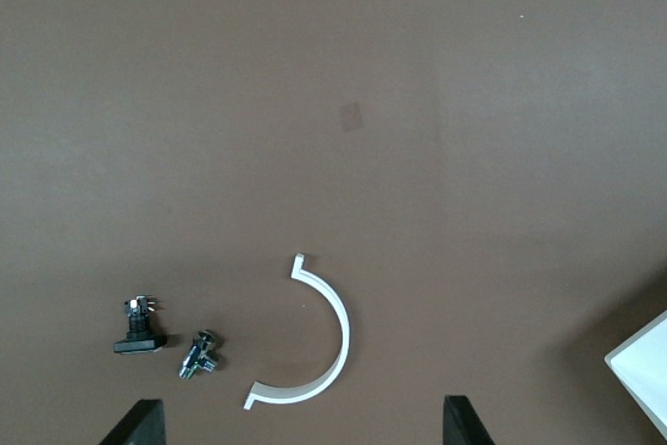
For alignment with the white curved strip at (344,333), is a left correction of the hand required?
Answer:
No.
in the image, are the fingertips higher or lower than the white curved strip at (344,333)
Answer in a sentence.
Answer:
The fingertips are lower in the image.
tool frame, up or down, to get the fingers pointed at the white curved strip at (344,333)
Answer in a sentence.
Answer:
In the gripper frame, the vertical direction toward the white curved strip at (344,333) is down.
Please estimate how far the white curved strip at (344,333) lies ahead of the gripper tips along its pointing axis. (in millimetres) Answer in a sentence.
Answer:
Projected onto the approach axis, the distance from the fingertips to the white curved strip at (344,333) comes to 382 mm.
